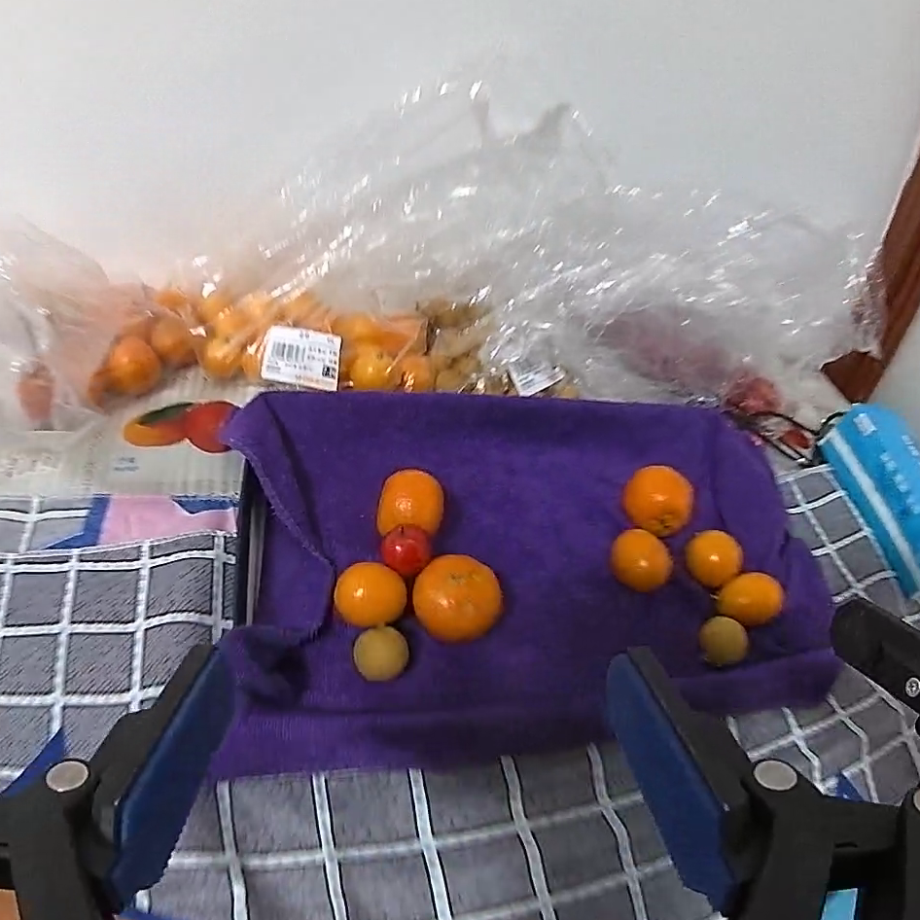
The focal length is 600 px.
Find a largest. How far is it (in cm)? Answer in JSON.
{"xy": [456, 598], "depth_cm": 26.9}
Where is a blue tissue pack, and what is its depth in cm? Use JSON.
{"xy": [898, 494], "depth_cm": 35.0}
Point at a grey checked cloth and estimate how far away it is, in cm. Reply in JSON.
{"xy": [22, 601], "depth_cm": 26.2}
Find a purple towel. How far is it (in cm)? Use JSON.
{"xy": [529, 445], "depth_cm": 38.2}
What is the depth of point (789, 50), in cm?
33.8
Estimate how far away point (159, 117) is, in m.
0.332
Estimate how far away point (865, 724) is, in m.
0.265
